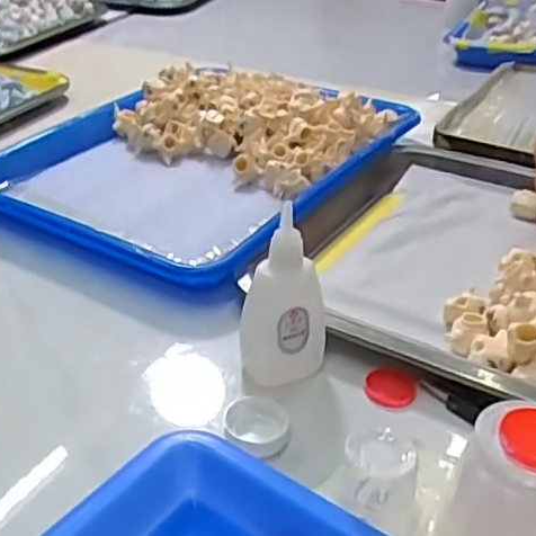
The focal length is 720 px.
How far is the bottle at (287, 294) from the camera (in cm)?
36.3
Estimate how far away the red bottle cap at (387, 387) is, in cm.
36.7
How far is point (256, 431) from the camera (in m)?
0.34
